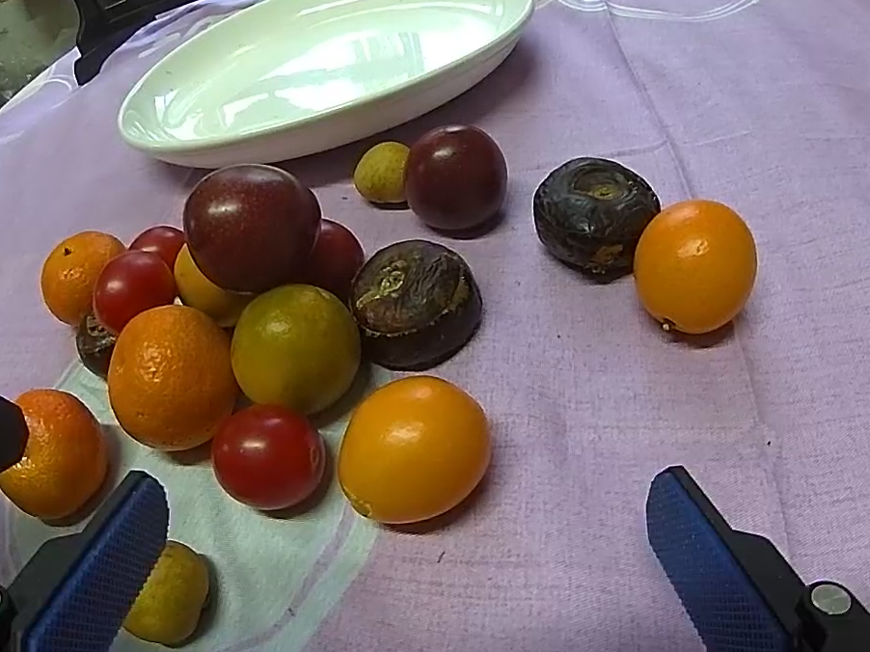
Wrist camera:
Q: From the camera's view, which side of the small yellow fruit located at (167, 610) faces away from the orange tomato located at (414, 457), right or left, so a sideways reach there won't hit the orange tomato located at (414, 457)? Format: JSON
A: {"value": "left"}
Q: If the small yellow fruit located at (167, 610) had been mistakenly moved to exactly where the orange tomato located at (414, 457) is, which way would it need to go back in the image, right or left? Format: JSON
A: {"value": "left"}
